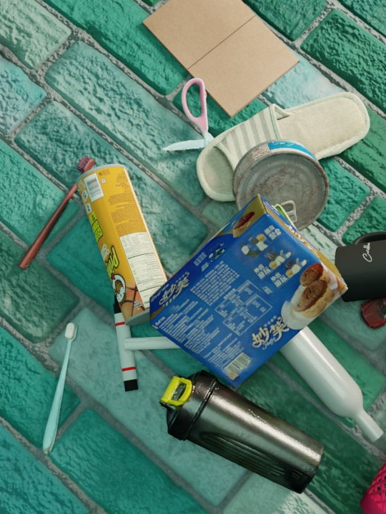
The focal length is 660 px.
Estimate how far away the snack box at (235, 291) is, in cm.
84.0
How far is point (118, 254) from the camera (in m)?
0.88
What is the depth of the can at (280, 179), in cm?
91.4
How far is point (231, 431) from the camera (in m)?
0.81
